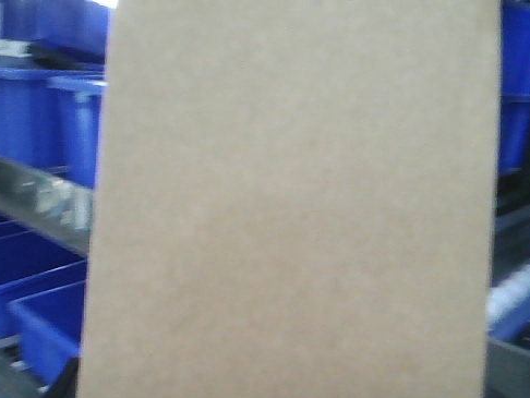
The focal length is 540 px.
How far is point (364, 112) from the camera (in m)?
0.075
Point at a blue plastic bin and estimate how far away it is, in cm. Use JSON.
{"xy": [49, 316], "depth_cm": 119.9}
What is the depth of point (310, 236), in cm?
7.6
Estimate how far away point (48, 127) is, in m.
0.876
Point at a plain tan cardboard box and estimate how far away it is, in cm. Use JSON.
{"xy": [282, 370], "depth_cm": 7.8}
